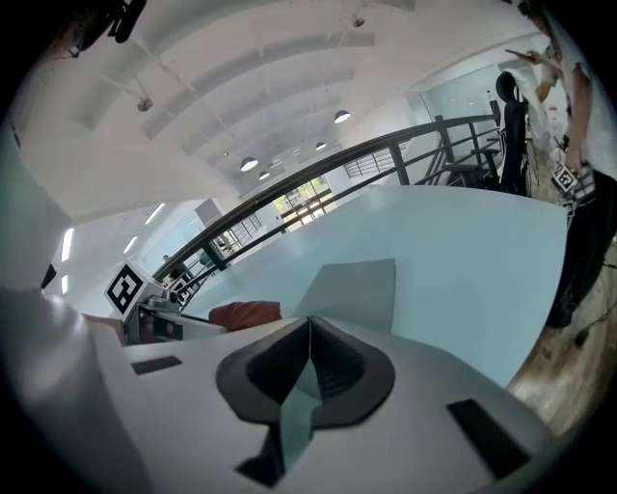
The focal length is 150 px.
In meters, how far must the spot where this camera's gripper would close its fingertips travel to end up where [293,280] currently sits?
0.248

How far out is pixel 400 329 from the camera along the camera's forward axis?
0.448 ft

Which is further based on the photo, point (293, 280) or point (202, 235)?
point (202, 235)

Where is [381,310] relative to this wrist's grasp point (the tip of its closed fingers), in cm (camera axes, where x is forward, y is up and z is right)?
(6.0, -2.5, 9.7)

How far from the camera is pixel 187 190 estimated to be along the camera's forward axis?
123.72 inches

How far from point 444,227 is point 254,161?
4.410 metres

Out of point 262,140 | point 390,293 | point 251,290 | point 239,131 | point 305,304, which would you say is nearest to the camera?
point 390,293

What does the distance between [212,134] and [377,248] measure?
483.7cm

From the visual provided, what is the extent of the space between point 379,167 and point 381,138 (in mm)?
5323

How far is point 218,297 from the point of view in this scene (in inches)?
19.48

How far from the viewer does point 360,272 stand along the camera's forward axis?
0.245 m

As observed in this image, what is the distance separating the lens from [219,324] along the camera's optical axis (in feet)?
0.527

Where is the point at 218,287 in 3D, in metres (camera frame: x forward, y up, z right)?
(0.601, -0.180, -0.426)

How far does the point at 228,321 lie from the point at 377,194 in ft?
2.422

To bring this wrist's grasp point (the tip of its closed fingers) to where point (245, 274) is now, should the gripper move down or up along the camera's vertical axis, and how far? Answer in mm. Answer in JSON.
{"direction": "down", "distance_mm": 55}

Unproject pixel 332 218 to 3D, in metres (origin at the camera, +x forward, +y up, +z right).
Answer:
(0.649, 0.135, 0.100)

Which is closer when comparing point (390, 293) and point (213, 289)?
point (390, 293)

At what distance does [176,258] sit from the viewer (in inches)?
32.06

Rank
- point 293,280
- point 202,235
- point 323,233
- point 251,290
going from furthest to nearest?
1. point 202,235
2. point 323,233
3. point 251,290
4. point 293,280

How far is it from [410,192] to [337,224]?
0.305 meters

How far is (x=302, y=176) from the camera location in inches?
30.85

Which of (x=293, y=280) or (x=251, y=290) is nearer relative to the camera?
(x=293, y=280)

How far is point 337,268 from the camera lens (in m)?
0.285

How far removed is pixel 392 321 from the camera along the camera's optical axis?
0.149 meters

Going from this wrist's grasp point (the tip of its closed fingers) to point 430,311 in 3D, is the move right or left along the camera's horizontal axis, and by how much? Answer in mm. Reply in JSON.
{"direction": "right", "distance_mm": 146}

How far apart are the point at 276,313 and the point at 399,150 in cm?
118.9

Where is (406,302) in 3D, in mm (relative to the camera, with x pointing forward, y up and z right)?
(160, -69, 123)
